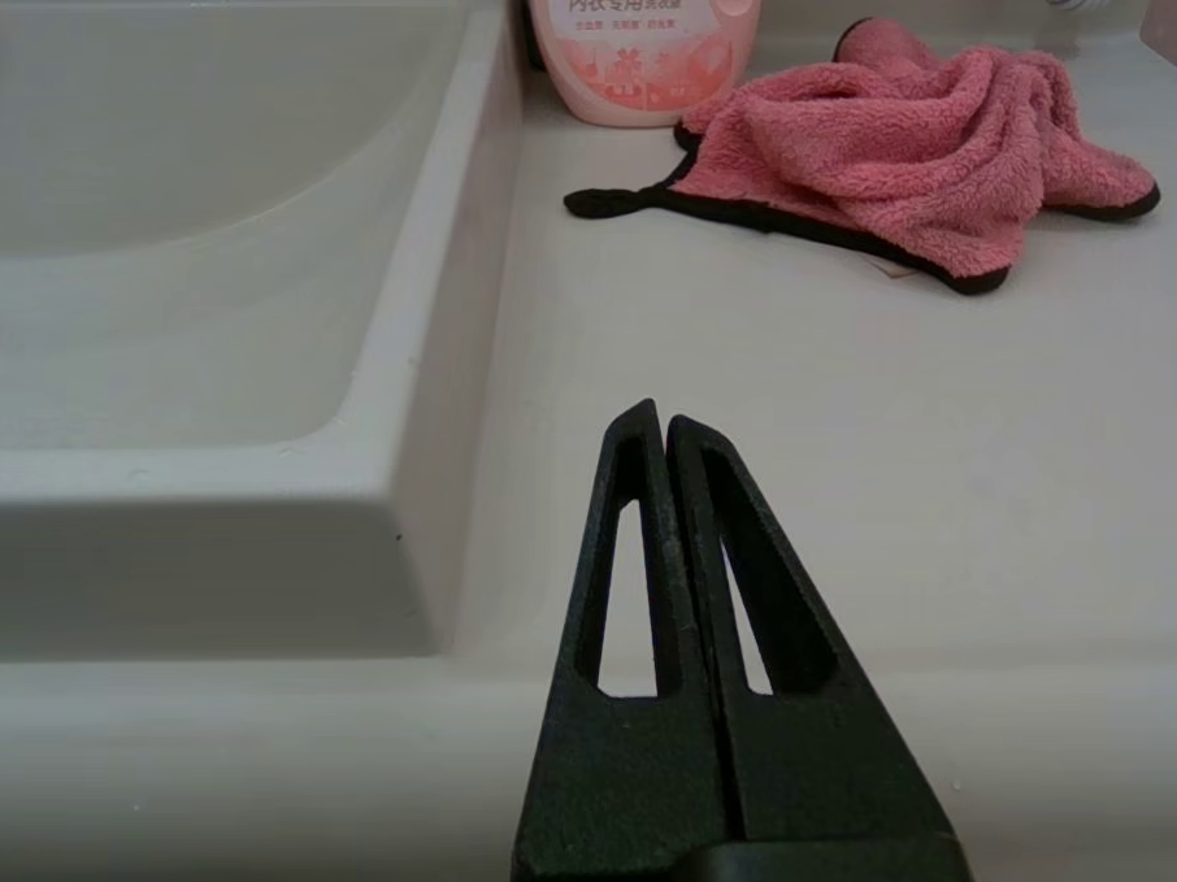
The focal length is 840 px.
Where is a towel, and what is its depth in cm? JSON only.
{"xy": [904, 143], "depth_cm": 30.0}
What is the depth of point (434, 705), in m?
0.184
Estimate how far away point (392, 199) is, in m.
0.373
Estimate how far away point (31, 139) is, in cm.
41.0
